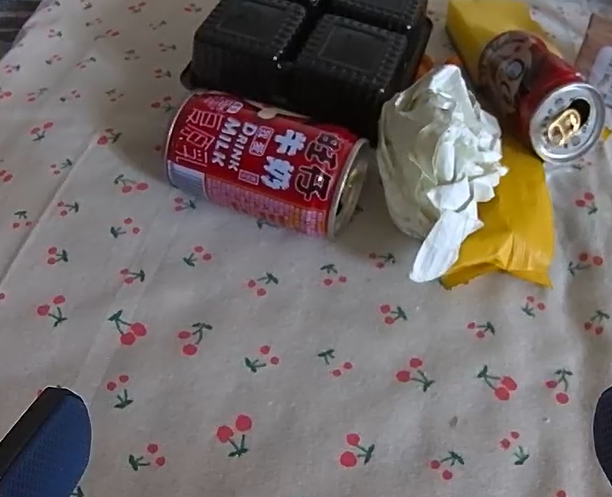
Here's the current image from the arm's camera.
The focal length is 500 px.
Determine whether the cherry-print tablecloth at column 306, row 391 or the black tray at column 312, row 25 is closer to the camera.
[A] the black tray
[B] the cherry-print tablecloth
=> B
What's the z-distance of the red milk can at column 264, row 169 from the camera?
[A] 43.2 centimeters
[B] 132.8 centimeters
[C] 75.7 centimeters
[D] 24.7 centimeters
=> D
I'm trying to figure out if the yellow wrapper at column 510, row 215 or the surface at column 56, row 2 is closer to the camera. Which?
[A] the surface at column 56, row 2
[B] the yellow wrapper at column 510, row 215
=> B
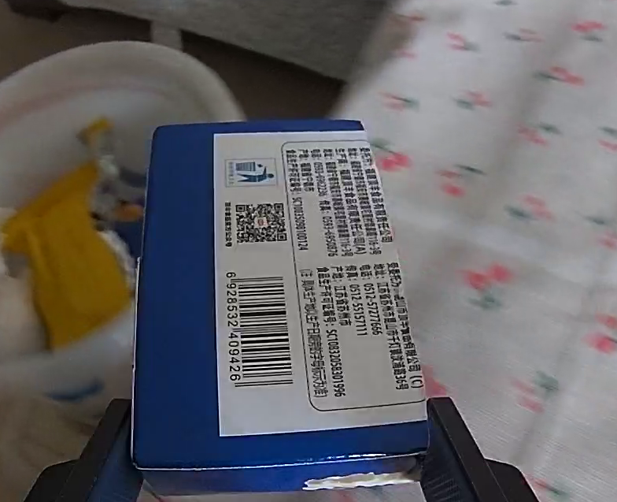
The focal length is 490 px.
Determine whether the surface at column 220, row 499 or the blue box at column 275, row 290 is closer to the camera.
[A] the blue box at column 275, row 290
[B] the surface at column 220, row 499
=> A
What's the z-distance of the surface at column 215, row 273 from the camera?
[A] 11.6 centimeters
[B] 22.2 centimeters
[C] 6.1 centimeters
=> A
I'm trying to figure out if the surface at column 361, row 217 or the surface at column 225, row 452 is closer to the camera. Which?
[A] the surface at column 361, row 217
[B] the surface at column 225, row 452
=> B
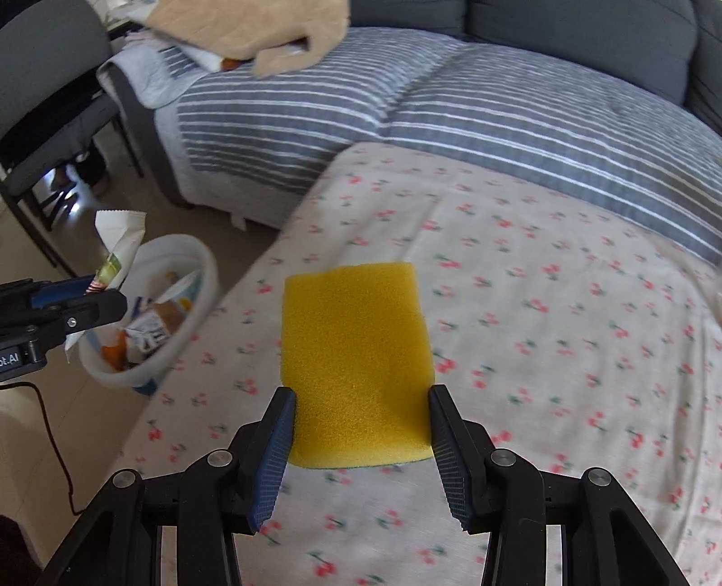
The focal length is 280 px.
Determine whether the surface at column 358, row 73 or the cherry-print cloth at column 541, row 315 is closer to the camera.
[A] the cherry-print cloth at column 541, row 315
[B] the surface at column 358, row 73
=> A
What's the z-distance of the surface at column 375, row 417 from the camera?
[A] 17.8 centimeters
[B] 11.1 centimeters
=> B
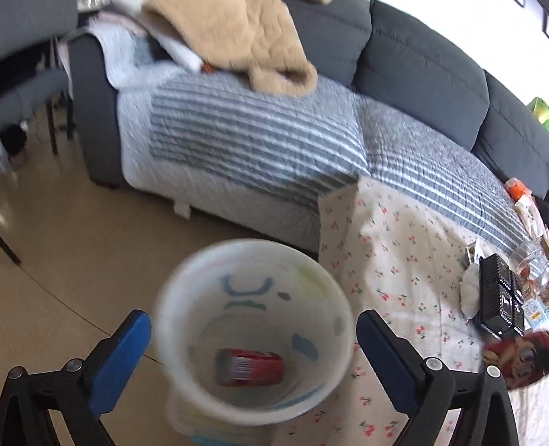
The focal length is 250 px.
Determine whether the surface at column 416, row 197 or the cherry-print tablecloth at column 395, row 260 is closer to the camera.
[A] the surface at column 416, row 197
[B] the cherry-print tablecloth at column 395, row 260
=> B
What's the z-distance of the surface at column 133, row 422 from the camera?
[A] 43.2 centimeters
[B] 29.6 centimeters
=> B
